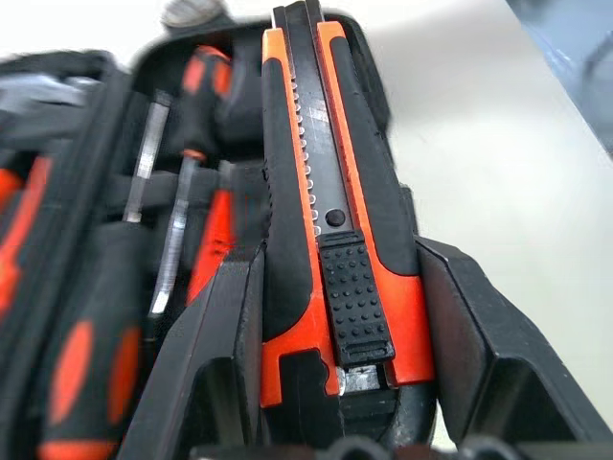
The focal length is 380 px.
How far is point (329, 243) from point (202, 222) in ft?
0.285

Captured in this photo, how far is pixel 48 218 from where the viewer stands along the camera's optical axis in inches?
6.56

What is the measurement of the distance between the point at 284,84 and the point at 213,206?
0.064m

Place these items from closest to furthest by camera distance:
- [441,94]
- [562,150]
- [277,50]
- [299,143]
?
[299,143] → [277,50] → [562,150] → [441,94]

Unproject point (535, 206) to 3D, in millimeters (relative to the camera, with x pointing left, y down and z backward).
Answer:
(-103, -11, -168)

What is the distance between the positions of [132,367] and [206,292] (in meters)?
0.082

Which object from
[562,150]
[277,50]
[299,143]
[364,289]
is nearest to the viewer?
[364,289]

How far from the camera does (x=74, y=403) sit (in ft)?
0.401

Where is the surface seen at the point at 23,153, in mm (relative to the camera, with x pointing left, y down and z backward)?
(154, -42, -205)

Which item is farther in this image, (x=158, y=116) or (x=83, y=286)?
(x=158, y=116)

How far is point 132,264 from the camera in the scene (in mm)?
153

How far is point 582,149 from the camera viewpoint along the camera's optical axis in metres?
0.180

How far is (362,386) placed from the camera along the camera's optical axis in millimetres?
80

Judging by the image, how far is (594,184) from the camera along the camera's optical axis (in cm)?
16.9

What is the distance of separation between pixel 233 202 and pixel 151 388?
0.113 metres

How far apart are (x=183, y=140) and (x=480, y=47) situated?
18.8 centimetres

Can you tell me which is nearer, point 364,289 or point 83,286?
point 364,289

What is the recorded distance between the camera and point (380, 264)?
9.2cm

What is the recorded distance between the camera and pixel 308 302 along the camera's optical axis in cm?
8.6

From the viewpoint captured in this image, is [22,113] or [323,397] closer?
[323,397]

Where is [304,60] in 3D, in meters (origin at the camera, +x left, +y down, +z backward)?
(0.001, -0.059, -0.131)

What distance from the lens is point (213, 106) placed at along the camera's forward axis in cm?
20.0

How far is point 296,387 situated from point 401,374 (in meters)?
0.022
